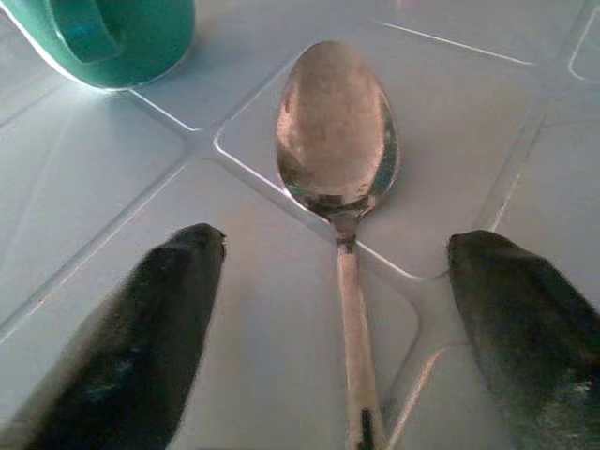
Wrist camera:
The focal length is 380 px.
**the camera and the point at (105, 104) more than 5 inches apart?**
yep

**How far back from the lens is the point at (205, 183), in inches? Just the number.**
5.3

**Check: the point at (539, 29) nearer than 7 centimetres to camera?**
nope

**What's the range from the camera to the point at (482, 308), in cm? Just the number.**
8.1

